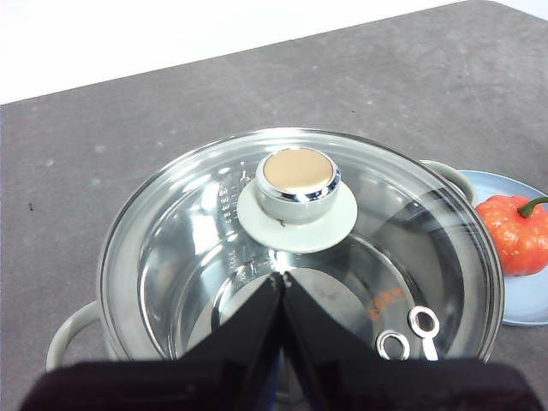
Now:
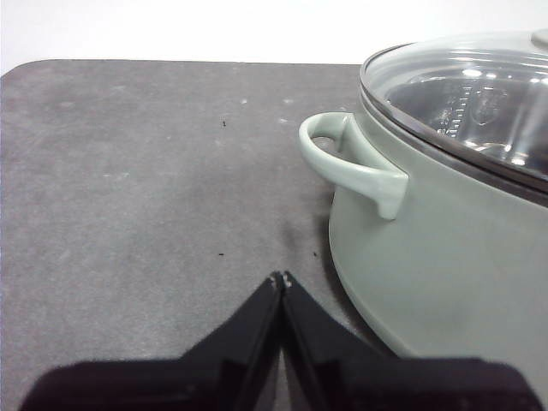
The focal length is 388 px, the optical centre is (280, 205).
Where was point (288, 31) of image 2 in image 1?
[88, 59]
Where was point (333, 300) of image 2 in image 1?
out of view
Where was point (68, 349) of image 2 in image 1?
out of view
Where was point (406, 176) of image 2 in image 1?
hidden
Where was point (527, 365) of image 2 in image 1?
out of view
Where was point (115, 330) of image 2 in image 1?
out of view
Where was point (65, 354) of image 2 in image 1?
out of view
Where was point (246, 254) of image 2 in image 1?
hidden
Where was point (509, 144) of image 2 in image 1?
hidden
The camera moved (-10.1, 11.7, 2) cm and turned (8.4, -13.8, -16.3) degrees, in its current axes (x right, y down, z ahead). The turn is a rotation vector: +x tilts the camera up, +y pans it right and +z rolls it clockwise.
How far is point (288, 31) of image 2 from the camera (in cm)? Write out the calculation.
Match in image 1: (88, 59)
Lens distortion: small
With the camera's turn undone = (88, 59) rotated by (-8.4, 13.8, 16.3) degrees = (233, 99)
Shift in y = 99 - 31 = 68 px
Pixels from centre = 99 - 205 = -106 px
Depth = (focal length * move down - pixels from centre * move ahead) / shift = (388 * 11.7 - (-106) * 2) / 68 = (4539.6 - (-212)) / 68 = 4751.6 / 68 = 69.9 cm
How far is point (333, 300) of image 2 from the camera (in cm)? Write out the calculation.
Match in image 1: out of view, so can't triangulate
Depth ≈ 26.6 cm
